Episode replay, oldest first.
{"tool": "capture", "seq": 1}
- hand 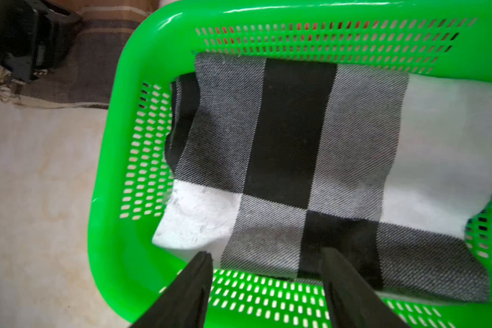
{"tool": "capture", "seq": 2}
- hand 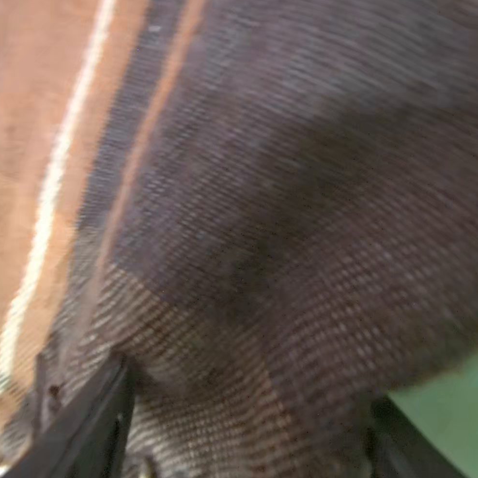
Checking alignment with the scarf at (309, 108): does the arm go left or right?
Right.

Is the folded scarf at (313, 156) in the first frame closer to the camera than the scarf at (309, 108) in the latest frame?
No.

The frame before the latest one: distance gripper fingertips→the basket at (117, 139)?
17.7 centimeters.

